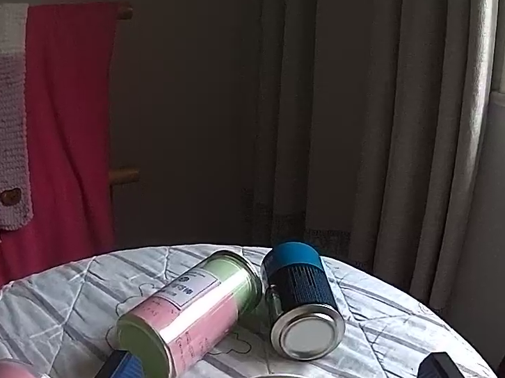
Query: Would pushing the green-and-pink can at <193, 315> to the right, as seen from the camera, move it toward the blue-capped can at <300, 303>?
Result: yes
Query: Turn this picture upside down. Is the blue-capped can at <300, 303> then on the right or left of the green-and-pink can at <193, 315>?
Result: left
